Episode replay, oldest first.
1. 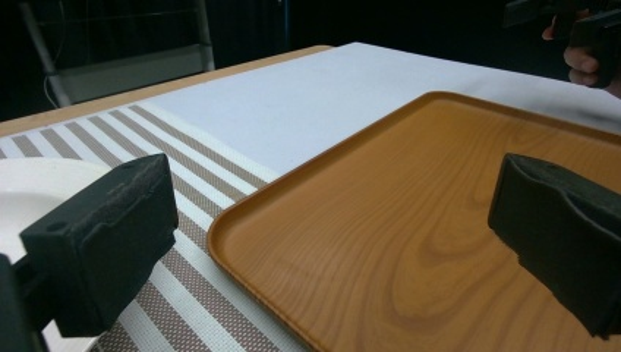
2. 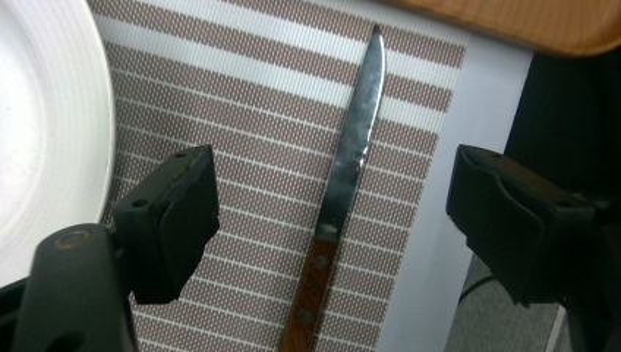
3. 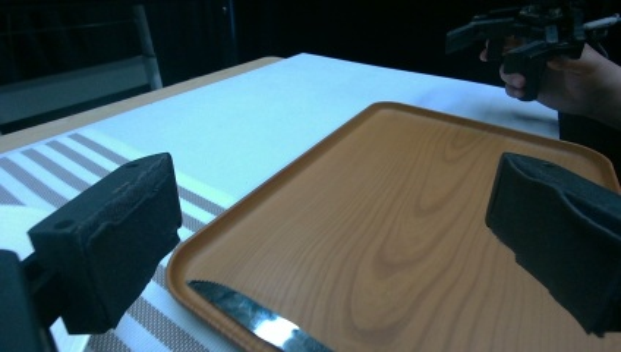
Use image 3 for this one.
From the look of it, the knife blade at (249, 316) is 18.1 cm from the camera.
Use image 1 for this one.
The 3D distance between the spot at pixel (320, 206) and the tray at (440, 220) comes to 8.8 cm.
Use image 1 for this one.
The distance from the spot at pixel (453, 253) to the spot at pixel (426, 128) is 19.0 cm.
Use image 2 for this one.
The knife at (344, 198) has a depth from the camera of 15.3 cm.
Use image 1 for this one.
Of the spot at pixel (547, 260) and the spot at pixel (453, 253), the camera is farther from the spot at pixel (453, 253).
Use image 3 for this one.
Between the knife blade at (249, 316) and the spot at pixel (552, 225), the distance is 15.8 cm.
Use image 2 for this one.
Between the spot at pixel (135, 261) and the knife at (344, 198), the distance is 10.0 cm.
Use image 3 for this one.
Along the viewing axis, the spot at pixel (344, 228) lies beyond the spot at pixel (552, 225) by 18.0 cm.
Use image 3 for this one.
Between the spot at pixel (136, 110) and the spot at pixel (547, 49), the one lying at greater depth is the spot at pixel (136, 110).
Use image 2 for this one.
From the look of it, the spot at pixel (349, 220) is 16.1 cm from the camera.
